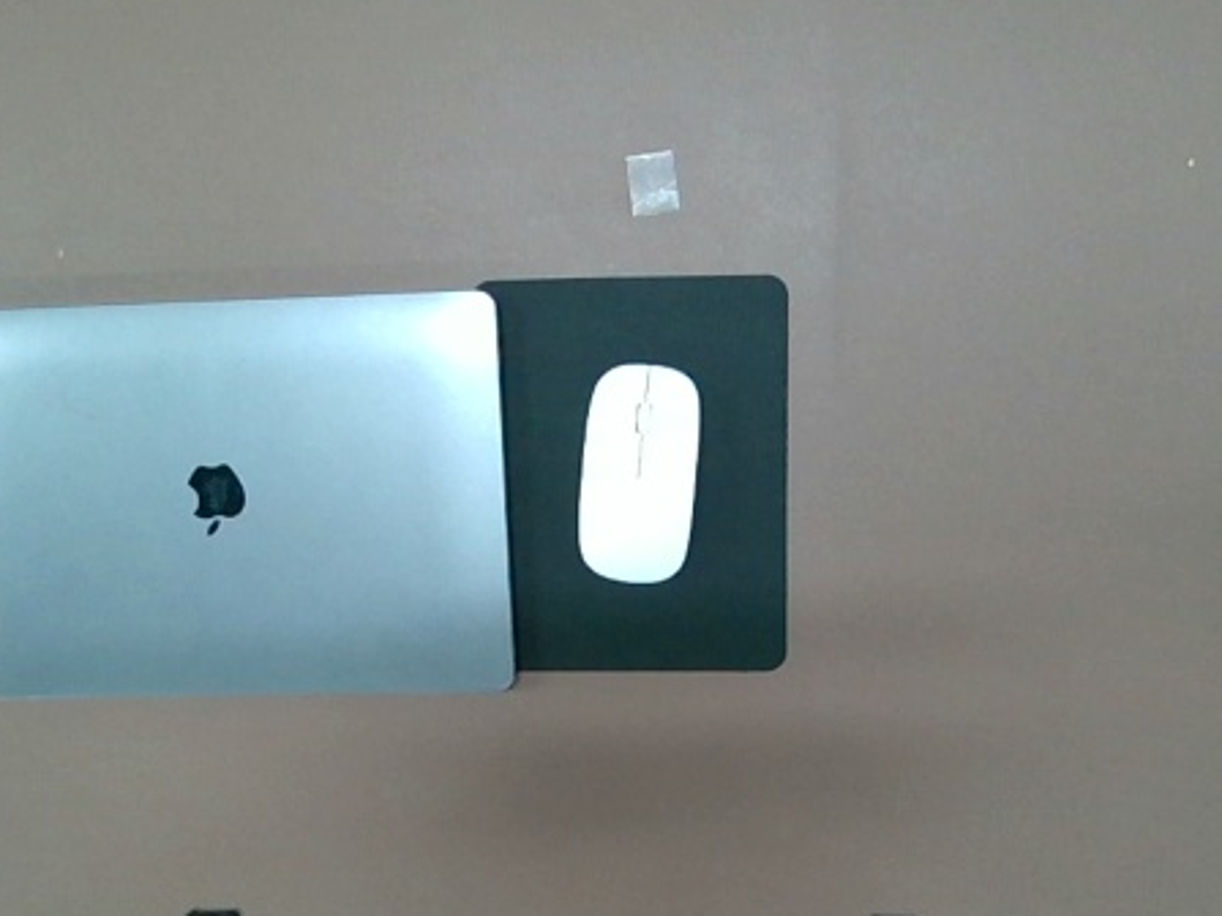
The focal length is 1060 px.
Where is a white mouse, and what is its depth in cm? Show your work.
Location: (645, 418)
Endpoints: (630, 583), (647, 365)
Span in pixels = sqrt((647 - 630)^2 + (583 - 365)^2) = 219 px
Real span ≈ 11.3 cm
Distance from the camera = focal length * real span / span in pixels = 1060 * 11.3 / 219 = 54.7 cm
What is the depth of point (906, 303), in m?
0.535
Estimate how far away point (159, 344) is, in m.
0.545
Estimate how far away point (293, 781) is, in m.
0.593
